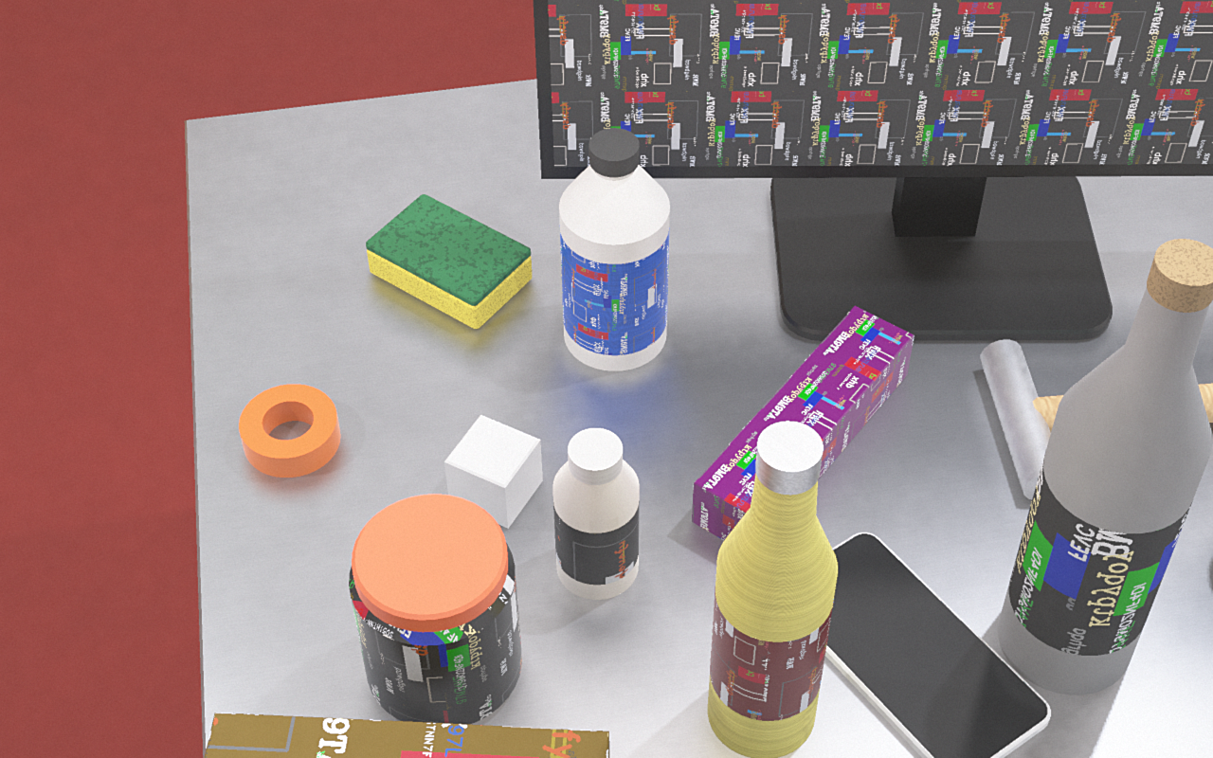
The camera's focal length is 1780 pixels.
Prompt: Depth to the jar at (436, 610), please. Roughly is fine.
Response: 36in

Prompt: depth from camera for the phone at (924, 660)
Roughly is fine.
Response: 39in

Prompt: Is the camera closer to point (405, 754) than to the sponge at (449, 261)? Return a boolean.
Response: true

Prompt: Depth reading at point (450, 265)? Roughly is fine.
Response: 47in

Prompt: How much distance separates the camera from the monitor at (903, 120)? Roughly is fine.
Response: 45in

